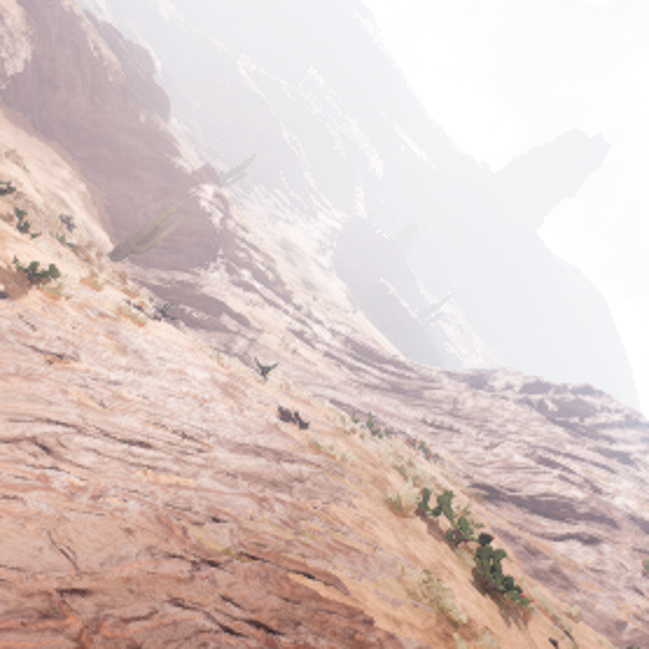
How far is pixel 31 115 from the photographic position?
166 feet

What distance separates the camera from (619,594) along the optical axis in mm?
20708

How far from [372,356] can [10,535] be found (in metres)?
47.7

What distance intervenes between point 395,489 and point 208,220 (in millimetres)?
45471

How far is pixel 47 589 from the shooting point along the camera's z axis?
5.19 meters

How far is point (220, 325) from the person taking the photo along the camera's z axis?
3994 cm

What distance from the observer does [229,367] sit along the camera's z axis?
13.6 metres

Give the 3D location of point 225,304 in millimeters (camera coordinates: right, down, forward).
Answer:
(-5697, -1211, 42008)

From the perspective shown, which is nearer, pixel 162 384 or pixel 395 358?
pixel 162 384

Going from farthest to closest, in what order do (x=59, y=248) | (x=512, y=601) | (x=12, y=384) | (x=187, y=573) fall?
(x=59, y=248) → (x=512, y=601) → (x=12, y=384) → (x=187, y=573)

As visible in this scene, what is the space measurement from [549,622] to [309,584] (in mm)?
7639

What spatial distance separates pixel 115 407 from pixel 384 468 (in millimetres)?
5367

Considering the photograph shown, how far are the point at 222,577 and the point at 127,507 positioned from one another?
3.60 feet

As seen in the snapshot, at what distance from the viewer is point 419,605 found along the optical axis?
7551 millimetres

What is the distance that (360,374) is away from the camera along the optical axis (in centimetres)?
4871

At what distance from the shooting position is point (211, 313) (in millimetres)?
40540

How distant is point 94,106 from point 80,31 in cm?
644

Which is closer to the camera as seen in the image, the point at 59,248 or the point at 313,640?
the point at 313,640

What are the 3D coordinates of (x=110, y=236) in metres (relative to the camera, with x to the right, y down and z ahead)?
(-13.83, -5.72, 47.28)

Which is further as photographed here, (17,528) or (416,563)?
(416,563)

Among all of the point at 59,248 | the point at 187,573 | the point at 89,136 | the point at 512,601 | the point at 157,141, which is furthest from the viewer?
the point at 157,141

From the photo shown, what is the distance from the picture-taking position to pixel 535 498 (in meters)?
27.5

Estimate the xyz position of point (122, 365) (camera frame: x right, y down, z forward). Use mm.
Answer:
(-2935, 567, 10702)
